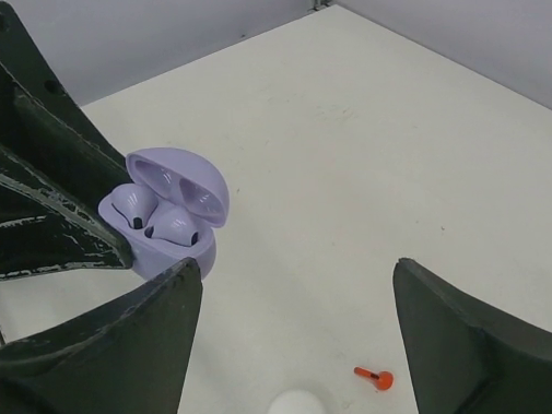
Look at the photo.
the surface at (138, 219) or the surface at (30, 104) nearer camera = surface at (138, 219)
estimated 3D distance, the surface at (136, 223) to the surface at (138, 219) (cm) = 0.2
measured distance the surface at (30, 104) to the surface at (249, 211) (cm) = 31.4
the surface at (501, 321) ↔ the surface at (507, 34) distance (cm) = 65.2
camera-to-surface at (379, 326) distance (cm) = 38.3
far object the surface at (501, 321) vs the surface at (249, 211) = surface at (249, 211)
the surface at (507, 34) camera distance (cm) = 60.1
